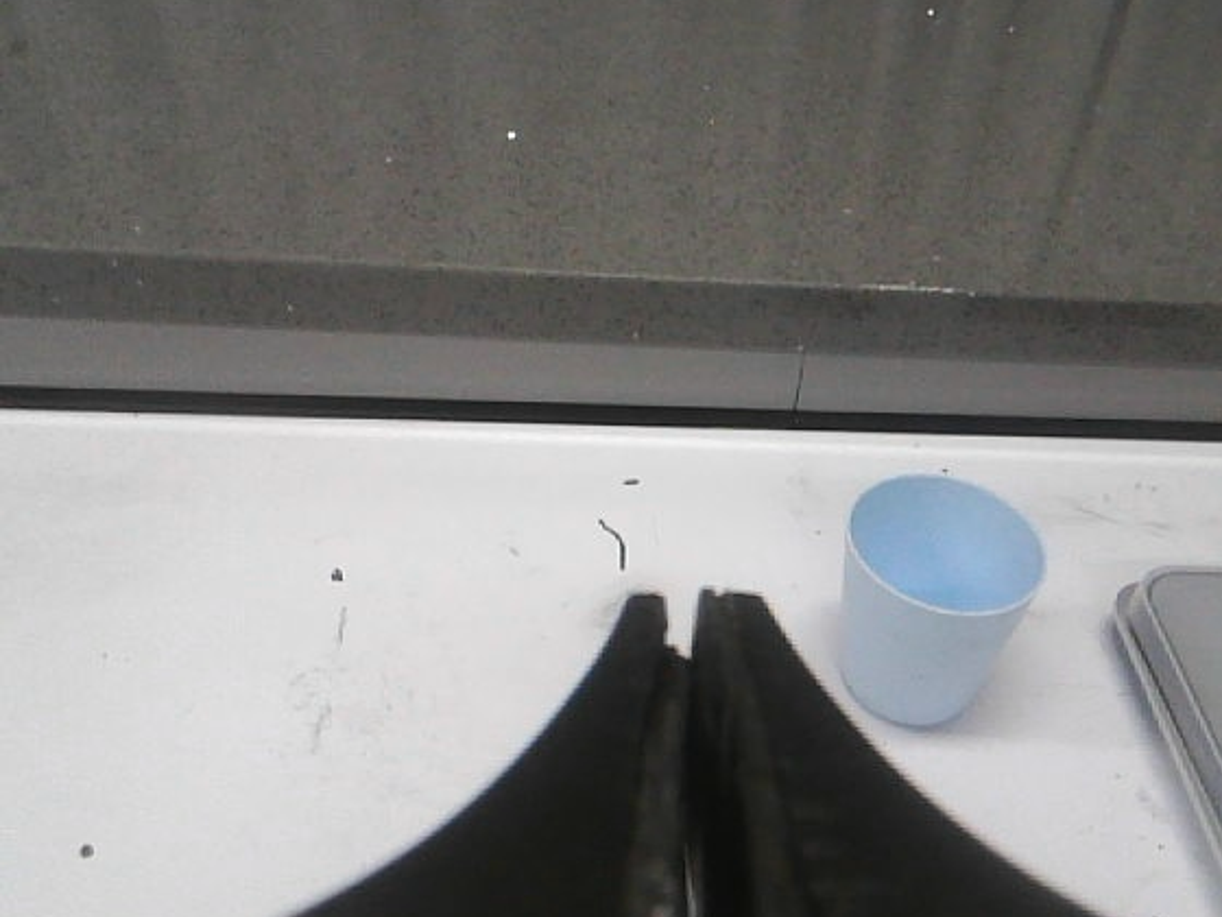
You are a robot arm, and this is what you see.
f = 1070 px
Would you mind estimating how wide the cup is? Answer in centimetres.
It measures about 6.5 cm.
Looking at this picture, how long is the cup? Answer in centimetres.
10.1 cm end to end.
